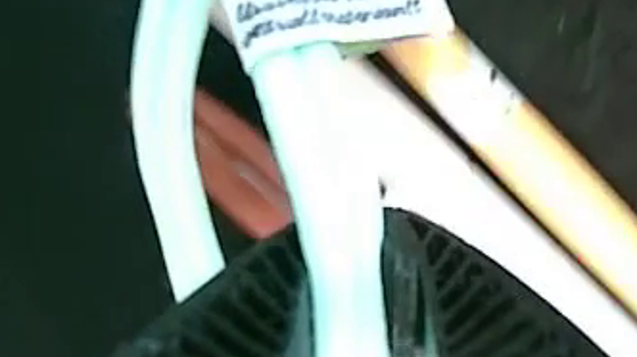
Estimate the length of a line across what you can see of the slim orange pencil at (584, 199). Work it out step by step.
Real size ~ 1.4 cm
Opposite edges: (551, 233), (604, 180)
Apparent size = sqrt((604 - 551)**2 + (233 - 180)**2) = 75 px
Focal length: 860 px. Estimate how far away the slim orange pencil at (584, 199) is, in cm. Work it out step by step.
Depth = focal length * real size / apparent size = 860 * 1.4 / 75 = 16.1 cm
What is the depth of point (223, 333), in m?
0.104
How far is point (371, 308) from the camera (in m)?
0.123
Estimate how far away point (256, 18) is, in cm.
11.8
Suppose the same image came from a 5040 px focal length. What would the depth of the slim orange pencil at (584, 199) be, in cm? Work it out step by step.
Depth = focal length * real size / apparent size = 5040 * 1.4 / 75 = 94.1 cm
